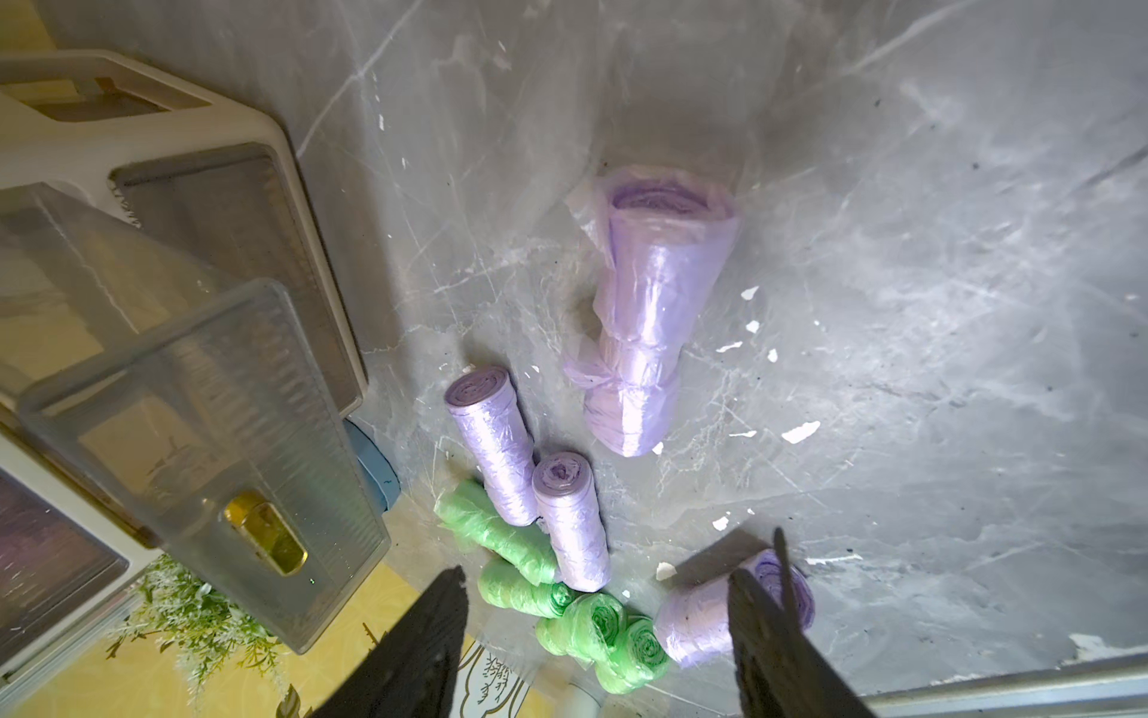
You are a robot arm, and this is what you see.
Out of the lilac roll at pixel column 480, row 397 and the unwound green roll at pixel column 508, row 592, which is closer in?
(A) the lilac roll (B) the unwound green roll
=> (A)
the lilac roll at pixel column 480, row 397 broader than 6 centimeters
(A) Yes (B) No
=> (B)
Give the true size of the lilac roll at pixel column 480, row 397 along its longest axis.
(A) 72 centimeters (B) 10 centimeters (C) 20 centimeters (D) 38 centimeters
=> (B)
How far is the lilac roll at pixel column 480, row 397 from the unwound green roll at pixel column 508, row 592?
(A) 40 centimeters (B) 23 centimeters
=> (B)
